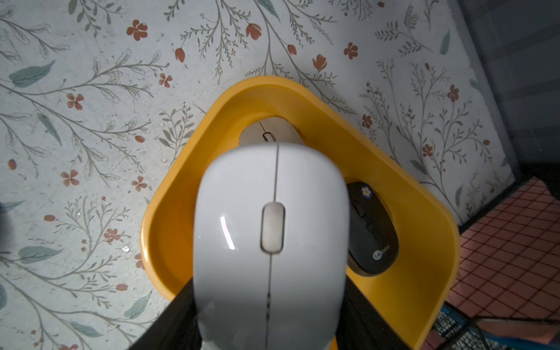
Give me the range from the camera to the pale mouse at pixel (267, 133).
17.4 cm.

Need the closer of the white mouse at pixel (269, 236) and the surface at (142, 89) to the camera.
The white mouse at pixel (269, 236).

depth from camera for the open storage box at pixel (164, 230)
14.0 cm.

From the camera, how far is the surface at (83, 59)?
17.0 cm.

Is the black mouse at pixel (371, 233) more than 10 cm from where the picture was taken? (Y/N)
Y.

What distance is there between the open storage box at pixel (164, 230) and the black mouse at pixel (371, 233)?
18.4 cm.

